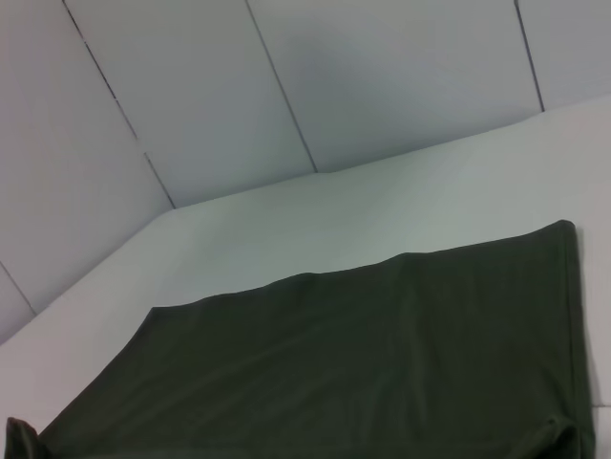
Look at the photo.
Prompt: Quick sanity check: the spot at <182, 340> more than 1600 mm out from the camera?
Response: nope

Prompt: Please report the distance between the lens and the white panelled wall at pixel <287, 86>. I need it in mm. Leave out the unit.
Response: 1011

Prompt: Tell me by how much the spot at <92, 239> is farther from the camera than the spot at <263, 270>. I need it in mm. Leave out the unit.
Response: 330

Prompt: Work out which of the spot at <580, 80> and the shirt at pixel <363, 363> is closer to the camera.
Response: shirt at pixel <363, 363>

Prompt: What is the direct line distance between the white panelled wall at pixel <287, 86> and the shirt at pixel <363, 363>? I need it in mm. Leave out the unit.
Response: 640

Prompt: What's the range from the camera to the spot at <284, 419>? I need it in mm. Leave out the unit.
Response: 468

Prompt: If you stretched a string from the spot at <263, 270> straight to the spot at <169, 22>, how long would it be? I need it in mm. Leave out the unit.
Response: 542

